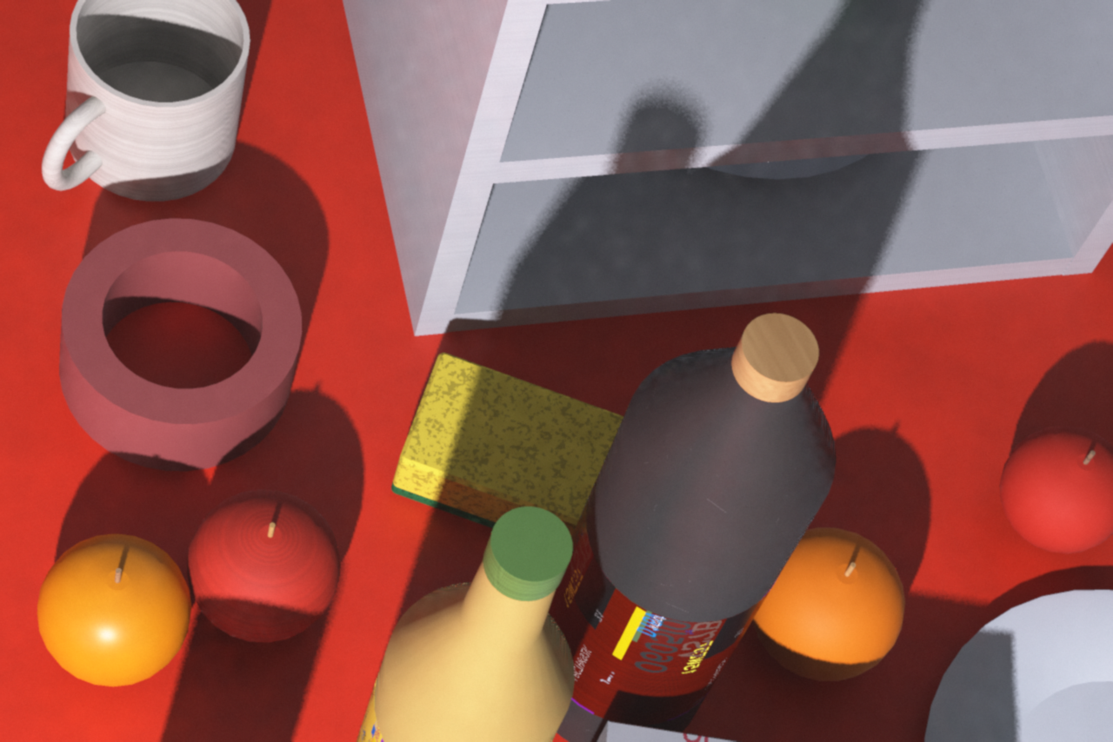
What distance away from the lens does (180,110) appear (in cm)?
129.1

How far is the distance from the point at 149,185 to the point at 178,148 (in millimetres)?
35

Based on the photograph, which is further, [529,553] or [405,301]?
[405,301]

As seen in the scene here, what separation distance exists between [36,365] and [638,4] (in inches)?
13.37

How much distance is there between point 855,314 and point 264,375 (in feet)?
1.07

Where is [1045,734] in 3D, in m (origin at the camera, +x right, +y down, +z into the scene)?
(0.237, 0.177, 1.297)

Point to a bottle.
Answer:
(691,526)

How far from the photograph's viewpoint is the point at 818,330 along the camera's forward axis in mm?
1393

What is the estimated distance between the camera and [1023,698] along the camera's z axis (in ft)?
4.27

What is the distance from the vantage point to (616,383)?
1354 millimetres

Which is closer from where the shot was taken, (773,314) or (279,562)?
(773,314)

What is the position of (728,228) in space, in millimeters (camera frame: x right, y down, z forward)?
(90, -74, 1393)

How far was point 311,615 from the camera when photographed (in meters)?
1.22

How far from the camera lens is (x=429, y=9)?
1.25 metres

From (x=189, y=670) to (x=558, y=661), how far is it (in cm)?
26.1

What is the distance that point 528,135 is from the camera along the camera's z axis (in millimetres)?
1230

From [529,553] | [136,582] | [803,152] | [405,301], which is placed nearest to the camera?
[529,553]

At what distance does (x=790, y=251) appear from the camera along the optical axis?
1.39 m
